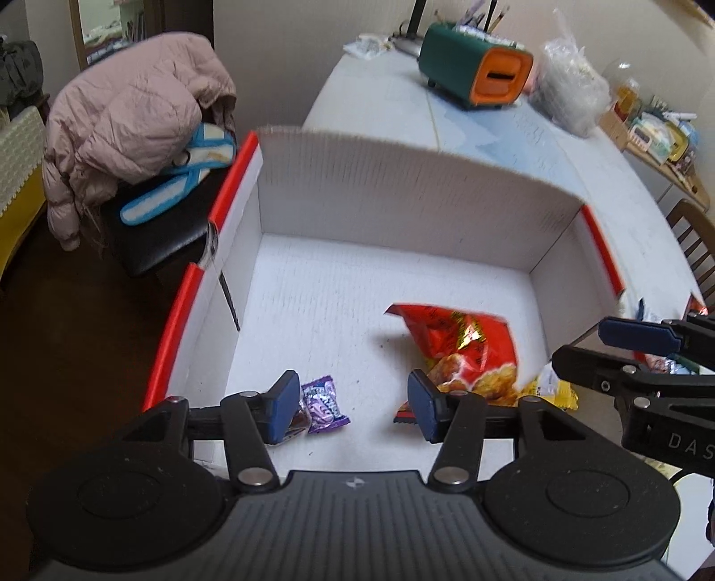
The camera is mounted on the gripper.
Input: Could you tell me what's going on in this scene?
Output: A black gripper is positioned over a large open white container that holds a few brightly wrapped packages. Around it are a white table with assorted items on it and some chairs, one of them with clothing on it.
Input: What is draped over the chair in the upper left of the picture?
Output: It's a puffy pink jacket.
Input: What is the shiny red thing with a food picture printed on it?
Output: It looks like a red snack packet.
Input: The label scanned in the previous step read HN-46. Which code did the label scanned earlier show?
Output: The scanned label showed HN-46.
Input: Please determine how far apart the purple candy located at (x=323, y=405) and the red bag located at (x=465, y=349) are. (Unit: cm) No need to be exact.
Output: 10
